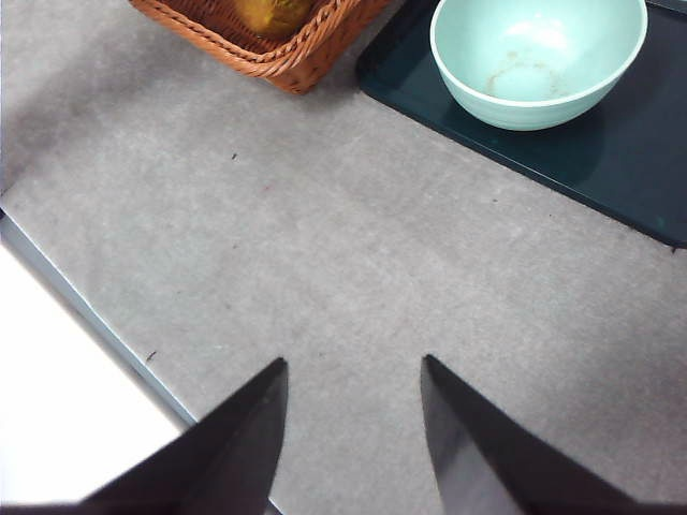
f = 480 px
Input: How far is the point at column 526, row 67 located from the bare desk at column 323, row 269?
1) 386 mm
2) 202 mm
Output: 2)
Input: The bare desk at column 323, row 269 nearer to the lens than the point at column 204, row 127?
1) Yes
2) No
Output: 1)
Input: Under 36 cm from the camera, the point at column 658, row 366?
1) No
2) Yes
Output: 2)
